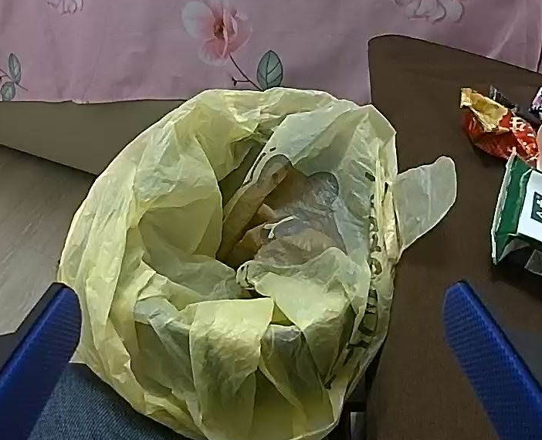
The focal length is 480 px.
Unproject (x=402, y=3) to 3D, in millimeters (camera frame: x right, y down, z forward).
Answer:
(176, -281, 562)

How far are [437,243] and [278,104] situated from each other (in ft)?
0.617

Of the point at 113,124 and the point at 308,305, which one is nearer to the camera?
the point at 308,305

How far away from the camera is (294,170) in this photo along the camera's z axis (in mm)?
367

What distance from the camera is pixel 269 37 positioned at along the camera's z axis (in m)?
0.656

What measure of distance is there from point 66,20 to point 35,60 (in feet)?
0.465

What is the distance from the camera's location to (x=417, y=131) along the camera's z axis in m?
0.381

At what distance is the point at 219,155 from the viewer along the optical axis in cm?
37.1

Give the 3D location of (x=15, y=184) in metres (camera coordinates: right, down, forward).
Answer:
(-0.638, -0.075, 1.061)

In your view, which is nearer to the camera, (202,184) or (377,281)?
(377,281)

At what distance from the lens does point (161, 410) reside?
10.70 inches

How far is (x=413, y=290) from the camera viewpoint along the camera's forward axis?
270 millimetres

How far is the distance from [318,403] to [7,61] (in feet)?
3.099

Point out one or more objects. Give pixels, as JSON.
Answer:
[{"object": "yellow trash bag", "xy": [242, 256]}]

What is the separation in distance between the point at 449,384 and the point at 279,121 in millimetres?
260

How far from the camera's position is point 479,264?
28.6 cm

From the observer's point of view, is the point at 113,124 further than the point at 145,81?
Yes

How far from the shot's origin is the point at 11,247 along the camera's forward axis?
935 mm
